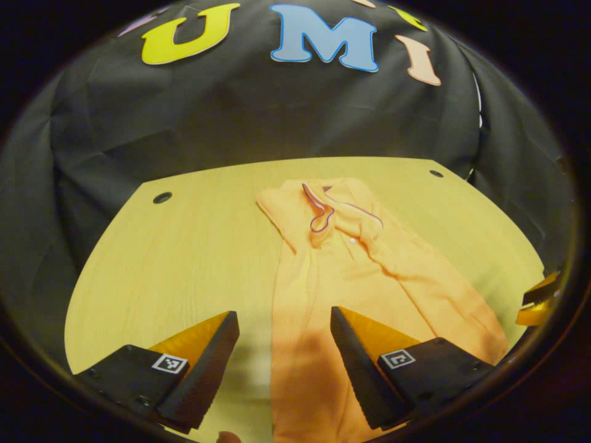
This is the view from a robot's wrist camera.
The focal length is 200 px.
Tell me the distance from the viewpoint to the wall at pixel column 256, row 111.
Approx. 48.5 centimetres
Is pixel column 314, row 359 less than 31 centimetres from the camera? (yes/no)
Yes
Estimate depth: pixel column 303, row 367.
Approx. 14.6 centimetres
